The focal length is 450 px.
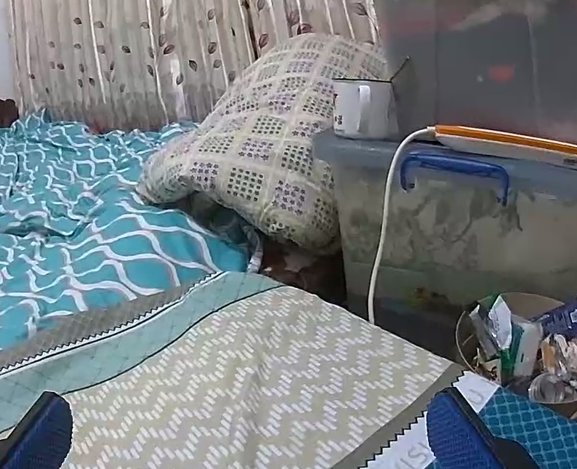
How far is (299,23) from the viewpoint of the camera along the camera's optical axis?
4.220 feet

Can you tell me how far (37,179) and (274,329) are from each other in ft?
4.23

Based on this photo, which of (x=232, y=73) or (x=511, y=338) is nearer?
(x=511, y=338)

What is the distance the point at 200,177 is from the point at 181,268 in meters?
0.16

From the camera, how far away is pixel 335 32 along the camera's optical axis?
125.8cm

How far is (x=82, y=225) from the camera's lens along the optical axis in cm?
97.6

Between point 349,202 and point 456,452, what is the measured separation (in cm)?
63.2

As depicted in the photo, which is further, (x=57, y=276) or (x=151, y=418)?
(x=57, y=276)

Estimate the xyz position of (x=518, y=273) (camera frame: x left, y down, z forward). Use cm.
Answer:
(-33.7, 4.9, 59.0)

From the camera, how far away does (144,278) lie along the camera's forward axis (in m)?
0.71

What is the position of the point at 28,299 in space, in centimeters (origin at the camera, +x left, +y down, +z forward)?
(44.5, 10.6, 66.9)

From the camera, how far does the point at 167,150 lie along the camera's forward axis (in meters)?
0.88

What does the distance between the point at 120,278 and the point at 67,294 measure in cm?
9.4

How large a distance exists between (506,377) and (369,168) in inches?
13.86

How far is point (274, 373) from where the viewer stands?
476 millimetres

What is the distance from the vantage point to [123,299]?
65.6 cm

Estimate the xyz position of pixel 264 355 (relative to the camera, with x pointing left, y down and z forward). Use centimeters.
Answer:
(2.7, 13.9, 50.2)

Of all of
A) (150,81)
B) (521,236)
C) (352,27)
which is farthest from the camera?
(150,81)

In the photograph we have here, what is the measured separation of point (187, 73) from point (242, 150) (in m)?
0.97

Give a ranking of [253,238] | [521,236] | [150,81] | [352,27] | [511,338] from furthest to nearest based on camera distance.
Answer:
[150,81]
[352,27]
[253,238]
[521,236]
[511,338]

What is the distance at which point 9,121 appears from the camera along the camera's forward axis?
6.642 feet

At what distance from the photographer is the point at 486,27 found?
0.54m

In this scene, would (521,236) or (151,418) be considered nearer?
(151,418)
